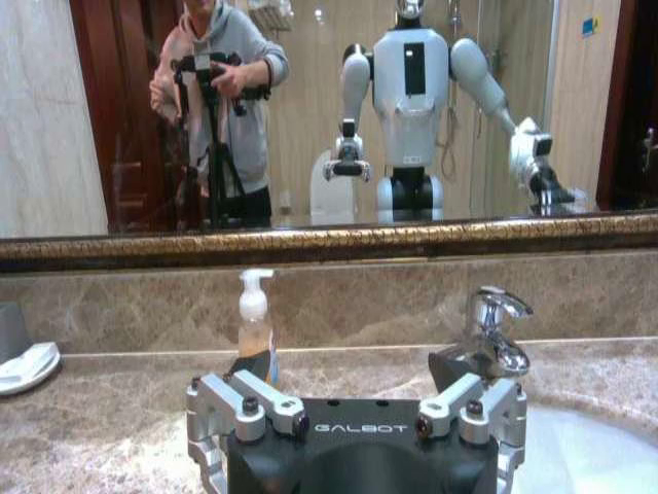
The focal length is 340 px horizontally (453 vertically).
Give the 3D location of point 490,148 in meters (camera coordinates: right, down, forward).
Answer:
(1.270, -0.613, 2.669)

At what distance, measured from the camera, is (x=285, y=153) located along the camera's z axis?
2.723 meters

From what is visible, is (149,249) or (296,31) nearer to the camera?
(149,249)

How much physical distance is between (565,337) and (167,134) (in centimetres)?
176.5

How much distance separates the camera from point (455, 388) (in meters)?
0.134

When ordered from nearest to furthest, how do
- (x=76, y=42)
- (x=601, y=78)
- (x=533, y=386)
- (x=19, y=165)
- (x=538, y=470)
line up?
(x=538, y=470), (x=533, y=386), (x=19, y=165), (x=76, y=42), (x=601, y=78)

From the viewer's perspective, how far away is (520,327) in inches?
22.49

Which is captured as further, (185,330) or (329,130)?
(329,130)

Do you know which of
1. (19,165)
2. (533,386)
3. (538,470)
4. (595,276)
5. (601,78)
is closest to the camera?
(538,470)

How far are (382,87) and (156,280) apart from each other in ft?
2.859

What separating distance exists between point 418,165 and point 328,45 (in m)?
1.749

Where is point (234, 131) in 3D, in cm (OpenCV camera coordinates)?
(-43.2, -38.8, 144.0)

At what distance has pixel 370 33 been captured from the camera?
2.523m

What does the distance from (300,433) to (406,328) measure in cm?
48.6

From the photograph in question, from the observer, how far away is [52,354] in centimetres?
57.2

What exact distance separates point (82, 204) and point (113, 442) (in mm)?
852

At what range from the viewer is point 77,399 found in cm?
51.3

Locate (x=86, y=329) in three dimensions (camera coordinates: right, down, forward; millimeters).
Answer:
(-455, 111, 605)

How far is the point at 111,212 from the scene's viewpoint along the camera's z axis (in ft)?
3.308

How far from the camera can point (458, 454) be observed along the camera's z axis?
10.7 centimetres

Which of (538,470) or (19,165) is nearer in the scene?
(538,470)

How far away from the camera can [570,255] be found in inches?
21.60

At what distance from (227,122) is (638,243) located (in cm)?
137.2
